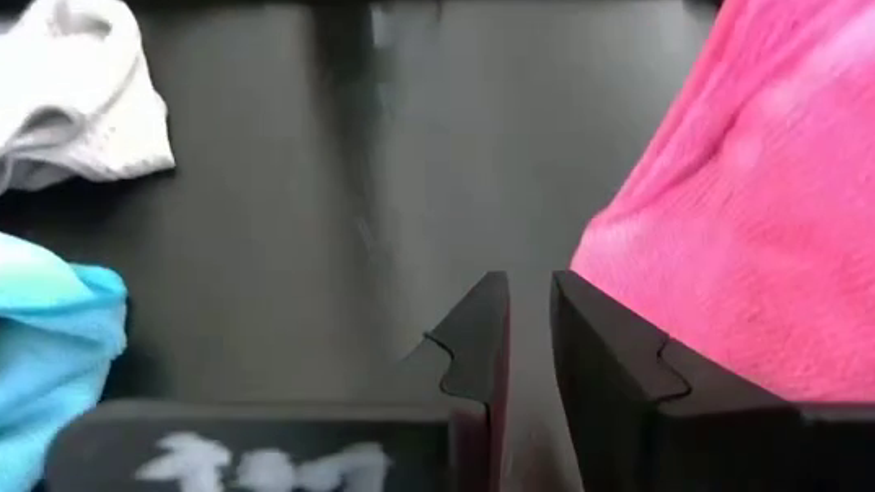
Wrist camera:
Turning the photo upside down by flipping it top to bottom, on which side would the towel near (59,108) appear, right or left?
Answer: Left.
Does dragging the towel near (59,108) leftward take it away from the middle of the image?
Answer: Yes.
